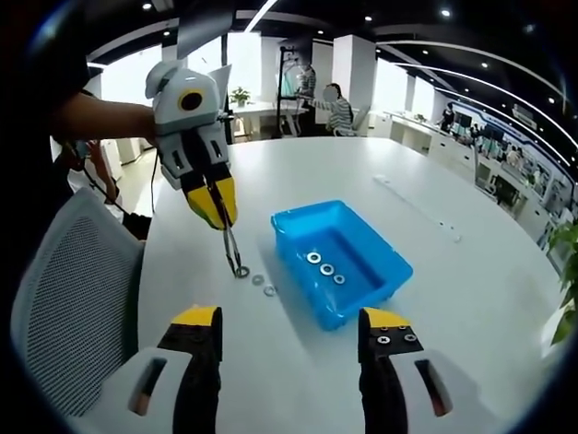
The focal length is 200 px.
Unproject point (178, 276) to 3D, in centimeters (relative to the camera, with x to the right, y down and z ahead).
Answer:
(-15.7, 8.3, 23.4)

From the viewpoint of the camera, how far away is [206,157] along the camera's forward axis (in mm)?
192

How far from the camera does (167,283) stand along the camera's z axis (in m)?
0.22

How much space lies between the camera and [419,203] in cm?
41.7

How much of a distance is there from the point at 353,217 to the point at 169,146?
0.861ft

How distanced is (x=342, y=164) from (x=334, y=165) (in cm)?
3.4

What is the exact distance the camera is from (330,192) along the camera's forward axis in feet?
1.42

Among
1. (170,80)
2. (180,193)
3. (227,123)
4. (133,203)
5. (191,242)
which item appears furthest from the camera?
(133,203)

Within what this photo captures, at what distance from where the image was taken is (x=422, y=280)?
0.23m

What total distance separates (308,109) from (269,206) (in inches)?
88.34

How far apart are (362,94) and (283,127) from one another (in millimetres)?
2523

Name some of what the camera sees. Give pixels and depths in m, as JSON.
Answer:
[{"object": "washer", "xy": [242, 271], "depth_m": 0.252}]

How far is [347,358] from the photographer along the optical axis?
0.517 feet

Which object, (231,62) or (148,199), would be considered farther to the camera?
(231,62)

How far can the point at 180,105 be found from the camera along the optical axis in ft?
0.49

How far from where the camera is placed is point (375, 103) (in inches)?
146.69

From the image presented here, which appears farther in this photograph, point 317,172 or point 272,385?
point 317,172

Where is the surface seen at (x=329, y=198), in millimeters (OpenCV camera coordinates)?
(87, -40, 411)
